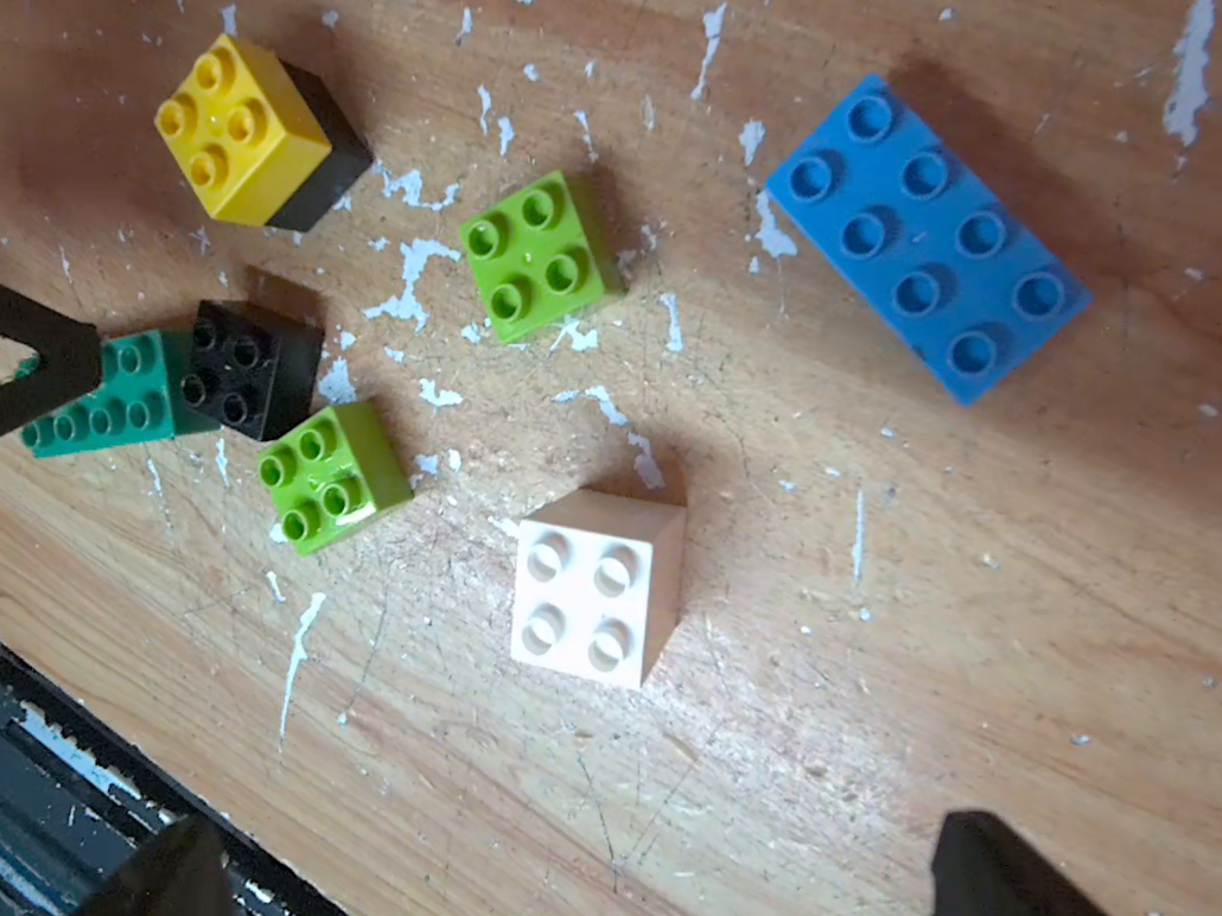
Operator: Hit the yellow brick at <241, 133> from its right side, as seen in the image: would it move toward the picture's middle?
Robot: no
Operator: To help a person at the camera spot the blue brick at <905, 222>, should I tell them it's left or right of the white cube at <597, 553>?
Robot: right
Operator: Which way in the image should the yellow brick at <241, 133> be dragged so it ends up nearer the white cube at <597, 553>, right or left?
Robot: right
